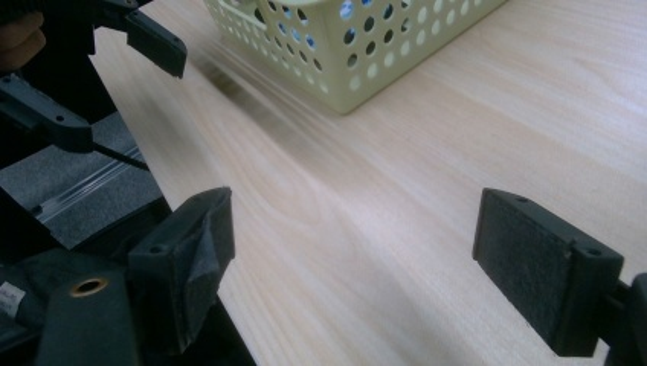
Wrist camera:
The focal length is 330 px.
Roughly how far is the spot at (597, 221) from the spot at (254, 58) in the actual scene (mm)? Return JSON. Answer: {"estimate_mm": 266}
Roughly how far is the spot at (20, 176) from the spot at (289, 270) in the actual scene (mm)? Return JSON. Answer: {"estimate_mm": 1658}
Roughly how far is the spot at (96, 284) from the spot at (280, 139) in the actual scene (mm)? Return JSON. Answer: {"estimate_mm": 173}
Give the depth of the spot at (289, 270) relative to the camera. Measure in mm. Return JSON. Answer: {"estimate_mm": 169}
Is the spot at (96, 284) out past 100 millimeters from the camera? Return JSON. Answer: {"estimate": false}
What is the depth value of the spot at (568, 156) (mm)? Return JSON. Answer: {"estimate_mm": 174}
